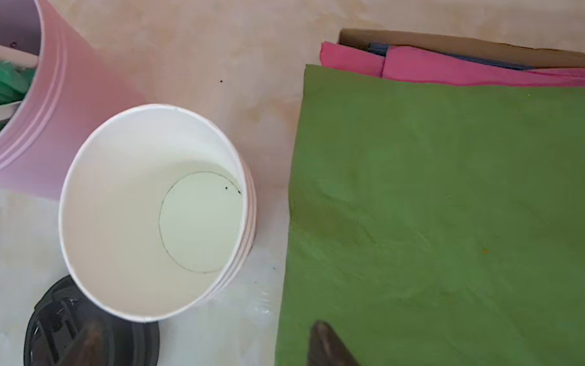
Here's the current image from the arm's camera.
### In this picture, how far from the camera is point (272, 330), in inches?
12.6 in.

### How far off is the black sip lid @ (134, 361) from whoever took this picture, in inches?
Maybe 11.5 in.

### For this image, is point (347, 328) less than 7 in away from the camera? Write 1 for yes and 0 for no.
0

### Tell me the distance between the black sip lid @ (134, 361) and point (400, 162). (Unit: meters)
Just about 0.208 m.

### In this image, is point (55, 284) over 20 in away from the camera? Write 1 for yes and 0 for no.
0

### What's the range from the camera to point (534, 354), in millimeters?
274 mm, roughly.

